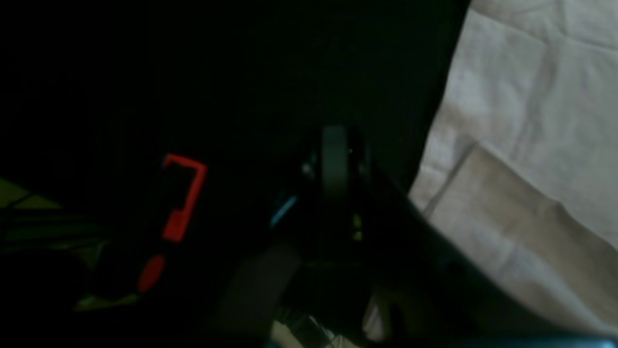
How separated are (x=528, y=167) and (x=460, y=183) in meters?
0.044

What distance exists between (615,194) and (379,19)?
191 mm

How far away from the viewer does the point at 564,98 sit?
196mm

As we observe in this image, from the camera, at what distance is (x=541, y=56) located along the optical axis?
7.94 inches

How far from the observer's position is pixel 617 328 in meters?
0.175

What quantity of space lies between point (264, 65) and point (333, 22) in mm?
59

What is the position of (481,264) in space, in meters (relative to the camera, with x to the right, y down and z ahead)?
(0.106, 0.055, 0.191)

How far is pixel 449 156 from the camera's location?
0.667 feet

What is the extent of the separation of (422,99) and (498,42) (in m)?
0.066

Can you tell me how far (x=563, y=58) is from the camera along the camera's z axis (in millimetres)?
199

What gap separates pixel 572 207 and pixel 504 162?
0.159 feet

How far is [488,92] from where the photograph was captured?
0.204m

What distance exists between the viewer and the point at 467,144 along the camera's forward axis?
7.97 inches

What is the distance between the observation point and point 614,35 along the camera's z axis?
0.643ft

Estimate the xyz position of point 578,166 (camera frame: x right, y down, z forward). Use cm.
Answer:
(17.1, -0.5, 19.0)

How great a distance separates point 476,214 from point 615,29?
0.523 feet

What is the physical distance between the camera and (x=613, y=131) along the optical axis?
0.621 feet

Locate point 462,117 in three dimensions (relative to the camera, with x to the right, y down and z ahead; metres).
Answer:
(0.102, -0.037, 0.205)
